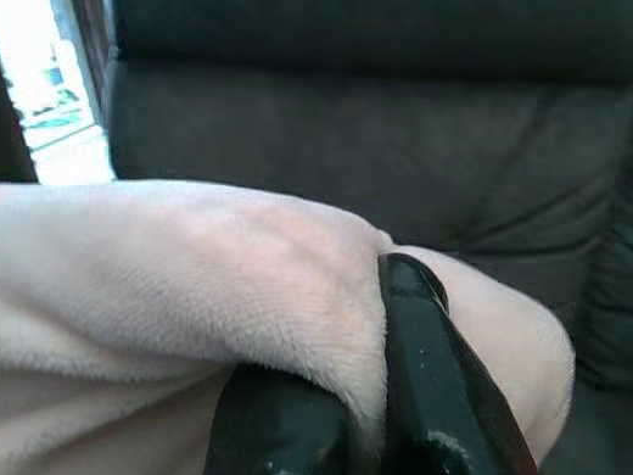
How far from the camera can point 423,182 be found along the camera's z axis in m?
0.583

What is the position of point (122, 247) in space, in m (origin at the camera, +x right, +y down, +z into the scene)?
(-0.027, 0.001, 0.067)

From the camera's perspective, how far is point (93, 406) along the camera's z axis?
7.5 cm

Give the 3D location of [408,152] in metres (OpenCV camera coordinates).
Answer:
(0.108, -0.101, 0.583)

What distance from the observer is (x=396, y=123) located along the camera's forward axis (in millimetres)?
585

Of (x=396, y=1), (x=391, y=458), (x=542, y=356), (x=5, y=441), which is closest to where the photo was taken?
(x=391, y=458)

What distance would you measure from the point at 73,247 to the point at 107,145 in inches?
28.81

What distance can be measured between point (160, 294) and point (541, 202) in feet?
1.890

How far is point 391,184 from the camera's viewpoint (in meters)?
0.591

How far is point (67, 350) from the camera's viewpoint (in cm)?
7.0

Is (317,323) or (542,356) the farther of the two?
(542,356)

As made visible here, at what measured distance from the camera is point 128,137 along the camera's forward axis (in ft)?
2.249

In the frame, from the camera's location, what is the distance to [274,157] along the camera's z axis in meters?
0.621

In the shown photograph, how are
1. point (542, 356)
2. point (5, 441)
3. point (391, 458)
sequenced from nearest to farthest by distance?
point (391, 458)
point (5, 441)
point (542, 356)

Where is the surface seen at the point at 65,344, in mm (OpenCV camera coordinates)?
(-37, 15, 70)

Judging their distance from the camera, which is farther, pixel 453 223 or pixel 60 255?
pixel 453 223

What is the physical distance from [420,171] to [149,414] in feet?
1.763

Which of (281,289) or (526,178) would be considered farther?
(526,178)

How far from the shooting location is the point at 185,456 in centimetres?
8.0

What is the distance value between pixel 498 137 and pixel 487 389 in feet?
1.820

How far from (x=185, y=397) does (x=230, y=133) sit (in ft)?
1.932

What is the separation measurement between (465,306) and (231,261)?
2.09 inches

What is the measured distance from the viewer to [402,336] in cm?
6.2
